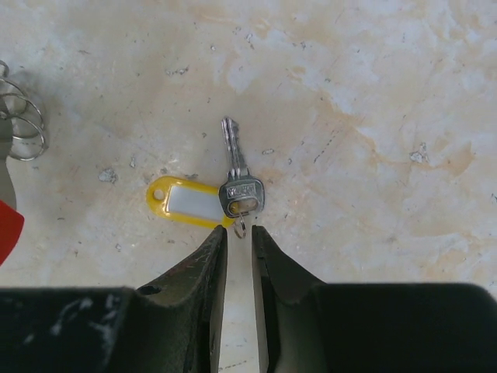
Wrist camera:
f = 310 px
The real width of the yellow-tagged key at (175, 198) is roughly 2.3 cm.
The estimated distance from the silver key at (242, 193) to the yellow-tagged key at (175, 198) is 3.6 cm.
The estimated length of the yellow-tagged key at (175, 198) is 4.1 cm.
